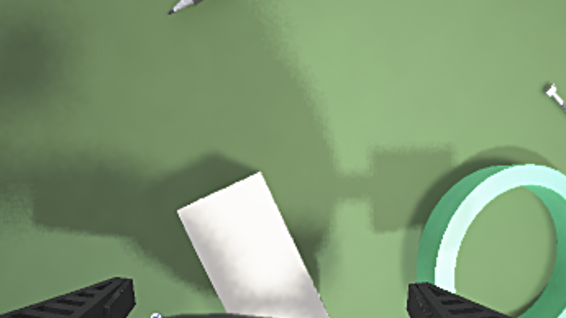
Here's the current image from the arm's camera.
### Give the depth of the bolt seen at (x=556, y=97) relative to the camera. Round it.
It's about 8 inches away.

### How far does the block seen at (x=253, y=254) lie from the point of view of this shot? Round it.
It's about 6 inches away.

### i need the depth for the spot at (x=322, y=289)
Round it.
Depth: 8 inches.

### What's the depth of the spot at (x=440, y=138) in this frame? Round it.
Looks like 8 inches.

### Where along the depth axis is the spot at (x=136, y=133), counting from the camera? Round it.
Roughly 8 inches from the viewpoint.

